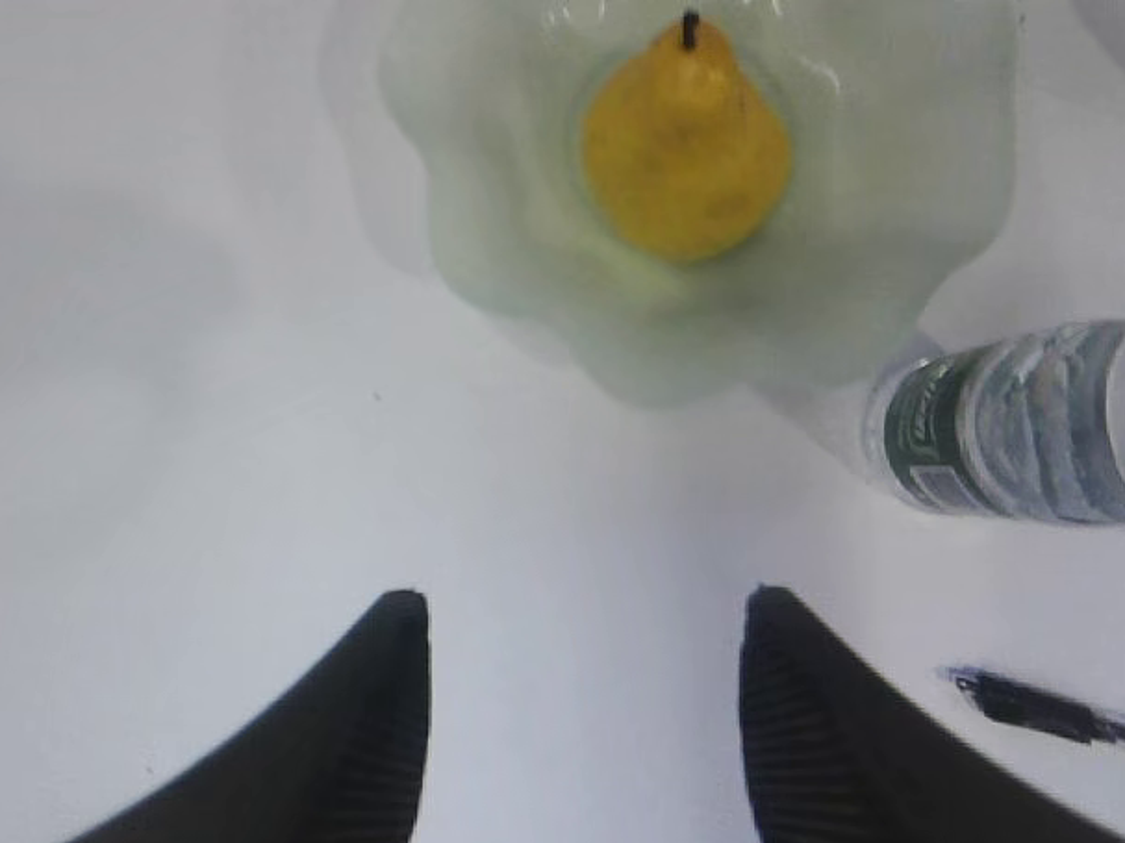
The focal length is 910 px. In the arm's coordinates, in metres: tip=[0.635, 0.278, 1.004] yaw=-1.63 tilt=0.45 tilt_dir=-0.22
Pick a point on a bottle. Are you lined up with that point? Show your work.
Bottle: pixel (1040, 425)
Going straight down, the gripper lands at: (531, 545)
Gap right in the picture ≈ 0.129 m
Gap up in the picture ≈ 0.039 m
Picture right, in the arm's axes = (cos(yaw), sin(yaw)) = (cos(-1.63), sin(-1.63)) = (-0.059, -0.998)
Picture up, in the arm's axes = (-sin(yaw), cos(yaw)) = (0.998, -0.059)
Move = gap right · picture right + gap up · picture up = 0.129 · (-0.059, -0.998) + 0.039 · (0.998, -0.059) = (0.031, -0.131) m
Goal = tip + move = (0.635, 0.278) + (0.031, -0.131) = (0.666, 0.147) m
Distance to move = √(0.031² + (-0.131)²) = 0.135 m
Lined up (within 0.02 m)? 0.135 ≥ 0.02, so no
